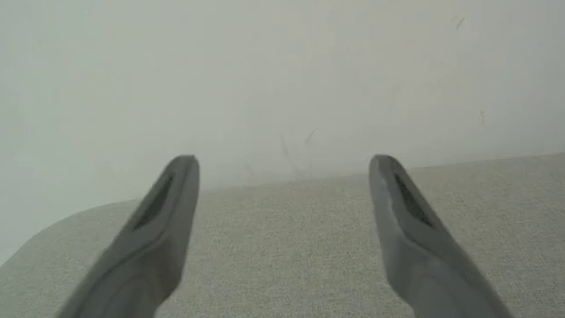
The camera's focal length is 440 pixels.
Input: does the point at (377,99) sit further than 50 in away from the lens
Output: No.
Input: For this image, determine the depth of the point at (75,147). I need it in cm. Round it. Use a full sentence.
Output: The point at (75,147) has a depth from the camera of 65 cm.
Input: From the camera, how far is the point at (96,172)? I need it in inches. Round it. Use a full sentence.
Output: In camera coordinates, the point at (96,172) has a depth of 26 in.
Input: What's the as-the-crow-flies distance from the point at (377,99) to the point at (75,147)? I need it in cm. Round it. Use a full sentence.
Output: The vector from the point at (377,99) to the point at (75,147) has a length of 44 cm.
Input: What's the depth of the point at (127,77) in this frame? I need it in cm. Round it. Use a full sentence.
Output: The point at (127,77) lies at roughly 59 cm from the camera.
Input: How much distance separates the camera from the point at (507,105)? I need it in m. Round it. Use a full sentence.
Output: The z-distance from the camera to the point at (507,105) is 0.55 m.
